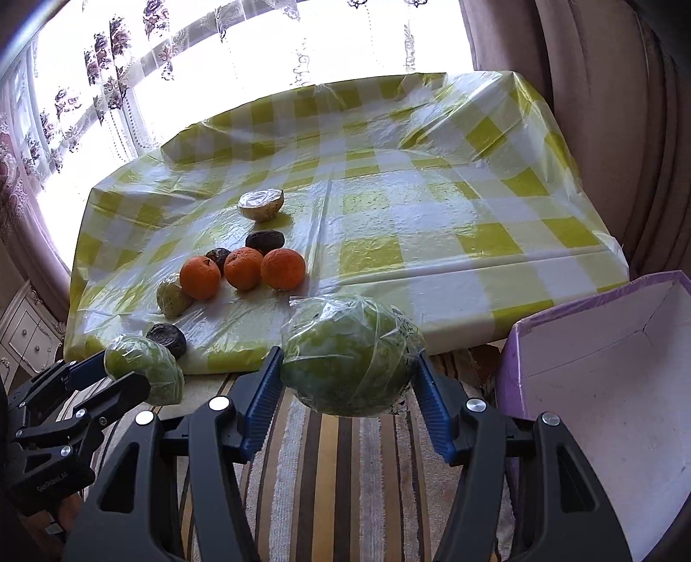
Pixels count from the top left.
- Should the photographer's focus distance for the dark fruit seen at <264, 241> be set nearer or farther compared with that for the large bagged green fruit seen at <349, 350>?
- farther
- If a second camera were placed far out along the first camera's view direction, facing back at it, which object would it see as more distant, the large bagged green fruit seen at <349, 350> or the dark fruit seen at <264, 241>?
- the large bagged green fruit
